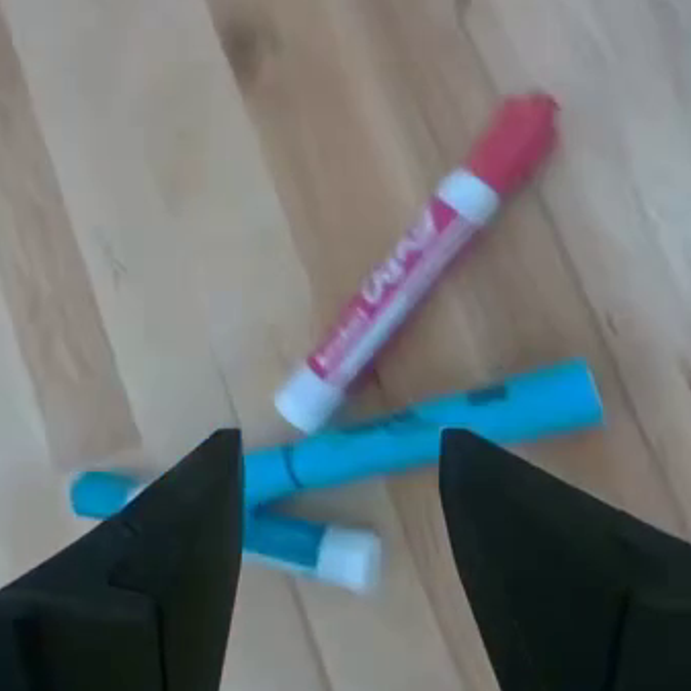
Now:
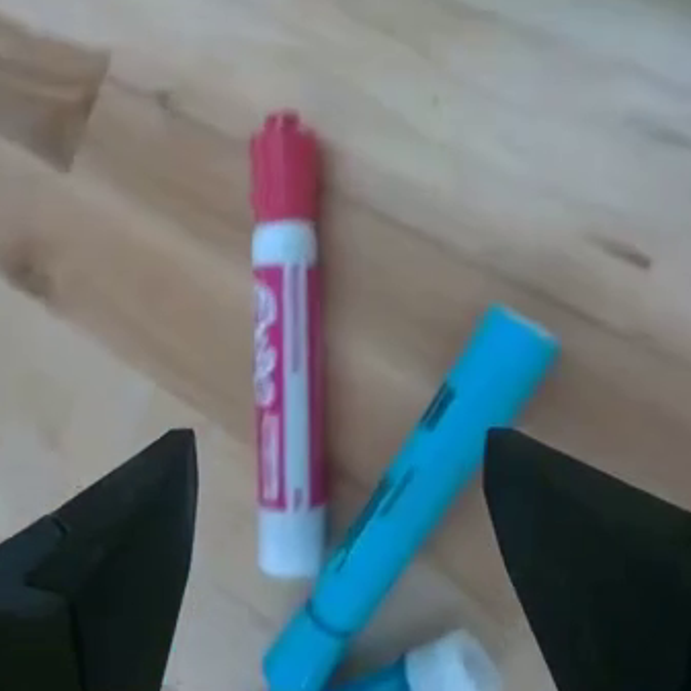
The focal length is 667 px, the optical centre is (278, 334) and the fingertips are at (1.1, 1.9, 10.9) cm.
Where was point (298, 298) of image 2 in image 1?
[451, 246]
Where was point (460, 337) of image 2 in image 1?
[538, 357]
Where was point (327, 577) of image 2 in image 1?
[316, 441]
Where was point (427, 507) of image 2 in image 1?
[418, 453]
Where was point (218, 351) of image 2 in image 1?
[354, 225]
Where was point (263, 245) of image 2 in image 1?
[456, 189]
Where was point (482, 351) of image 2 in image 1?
[546, 382]
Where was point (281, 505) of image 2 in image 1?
[323, 374]
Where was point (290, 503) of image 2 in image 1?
[330, 378]
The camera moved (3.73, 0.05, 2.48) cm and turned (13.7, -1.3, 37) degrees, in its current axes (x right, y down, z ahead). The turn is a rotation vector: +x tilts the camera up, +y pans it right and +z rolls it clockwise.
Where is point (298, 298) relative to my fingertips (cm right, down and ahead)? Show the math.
In image 1: (451, 246)
Lens distortion: small
Without the rotation = (451, 246) rotated by (-13.7, 1.3, -37) degrees = (425, 305)
Shift in x = 425 - 298 = 127 px
Pixels from centre = 425 - 278 = 147 px
Depth = (focal length · move right - pixels from centre · move ahead) / shift = (667 · 3.73 - 147 · 2.48) / 127 = (2487.91 - 364.56) / 127 = 2123.35 / 127 = 16.7 cm
Right of the camera = (x - centre x) · depth / focal length = (298 - 278) · 16.7 / 667 = 0.5 cm
Down from the camera = (y - centre y) · depth / focal length = (298 - 334) · 16.7 / 667 = -0.9 cm
Offset = (right, down, depth) - fingertips = (0.5, -0.9, 16.7) - (1.1, 1.9, 10.9) = (-0.6, -2.8, 5.8) cm
Is that point where the fingertips would close? no
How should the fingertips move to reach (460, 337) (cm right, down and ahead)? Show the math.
In image 1: (538, 357)
Lens distortion: small
Without the rotation = (538, 357) rotated by (-13.7, 1.3, -37) degrees = (567, 339)
Shift in x = 567 - 460 = 107 px
Pixels from centre = 567 - 278 = 289 px
Depth = (focal length · move right - pixels from centre · move ahead) / shift = (667 · 3.73 - 289 · 2.48) / 107 = (2487.91 - 716.72) / 107 = 1771.19 / 107 = 16.6 cm
Right of the camera = (x - centre x) · depth / focal length = (460 - 278) · 16.6 / 667 = 4.5 cm
Down from the camera = (y - centre y) · depth / focal length = (337 - 334) · 16.6 / 667 = 0.1 cm
Offset = (right, down, depth) - fingertips = (4.5, 0.1, 16.6) - (1.1, 1.9, 10.9) = (3.4, -1.8, 5.7) cm
Is that point where the fingertips would close? no
